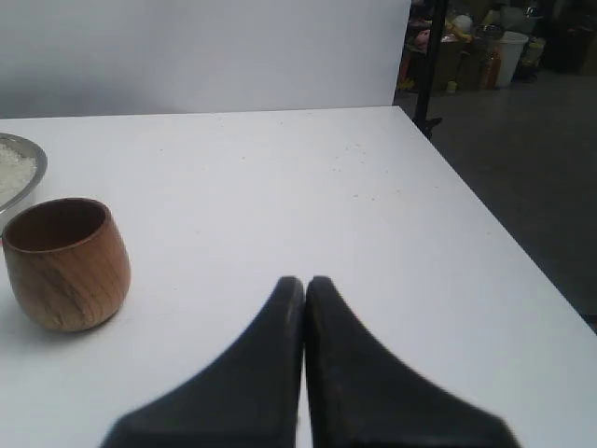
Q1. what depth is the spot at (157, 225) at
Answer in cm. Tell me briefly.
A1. About 44.4 centimeters from the camera.

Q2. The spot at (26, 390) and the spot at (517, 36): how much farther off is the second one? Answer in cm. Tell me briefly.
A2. by 311.6 centimeters

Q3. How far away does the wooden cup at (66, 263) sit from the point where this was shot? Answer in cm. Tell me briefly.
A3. Estimated at 29.1 centimeters.

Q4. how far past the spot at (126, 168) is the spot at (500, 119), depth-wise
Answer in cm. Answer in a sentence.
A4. The spot at (500, 119) is 238.4 centimeters farther back.

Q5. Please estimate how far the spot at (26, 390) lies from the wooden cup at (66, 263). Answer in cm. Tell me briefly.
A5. Looks like 8.5 centimeters.

